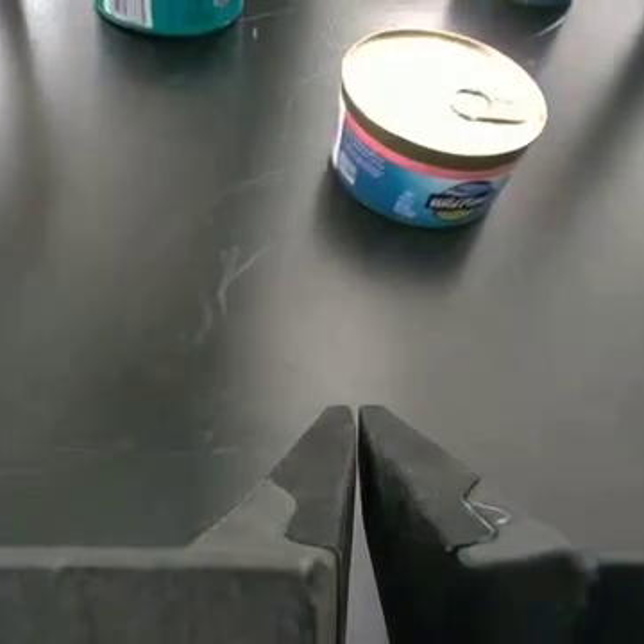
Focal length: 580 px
* **the short can at (444, 104) span across:** 7.3 cm
* **the short can at (444, 104) depth:** 23.1 cm
